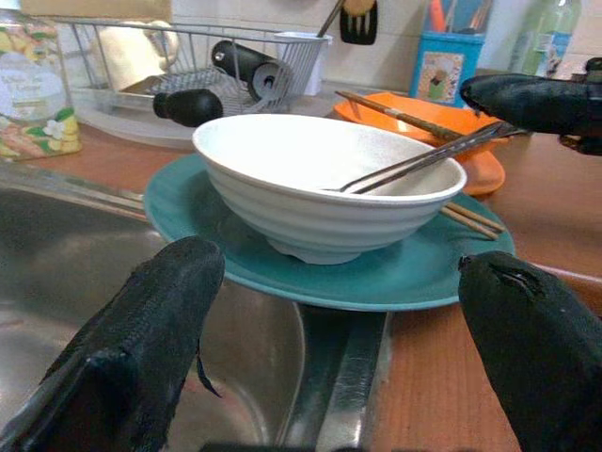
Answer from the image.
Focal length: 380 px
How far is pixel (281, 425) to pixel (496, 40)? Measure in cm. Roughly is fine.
approx. 75 cm
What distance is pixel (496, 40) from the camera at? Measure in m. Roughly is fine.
approx. 0.68 m
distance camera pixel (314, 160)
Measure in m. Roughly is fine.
approx. 0.29 m
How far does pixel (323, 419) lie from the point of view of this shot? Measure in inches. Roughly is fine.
approx. 6 in
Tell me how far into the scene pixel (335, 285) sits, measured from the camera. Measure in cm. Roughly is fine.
approx. 21 cm
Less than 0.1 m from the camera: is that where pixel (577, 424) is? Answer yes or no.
yes
